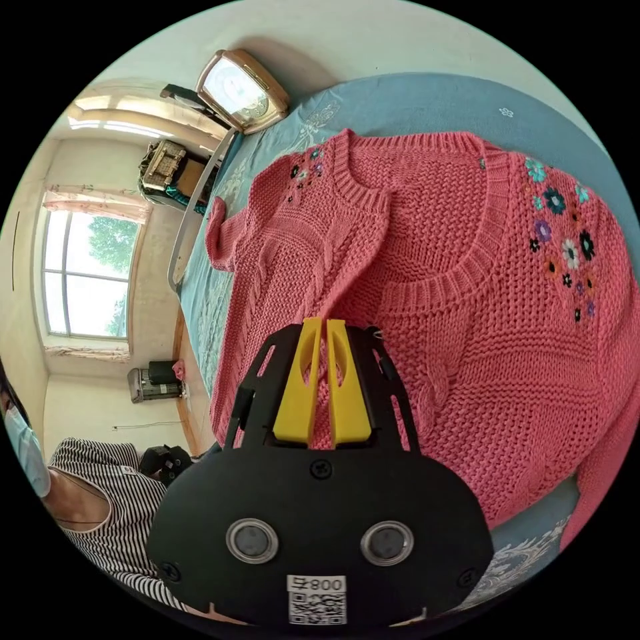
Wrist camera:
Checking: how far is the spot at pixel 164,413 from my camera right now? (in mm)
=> 2407 millimetres
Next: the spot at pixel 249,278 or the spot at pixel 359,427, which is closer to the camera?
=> the spot at pixel 359,427
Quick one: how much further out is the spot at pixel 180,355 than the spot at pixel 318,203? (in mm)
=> 2576 millimetres
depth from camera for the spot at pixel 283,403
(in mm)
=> 68 millimetres
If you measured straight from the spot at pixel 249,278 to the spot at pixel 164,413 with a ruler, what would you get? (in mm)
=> 3871 millimetres
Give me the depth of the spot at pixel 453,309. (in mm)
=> 118 millimetres
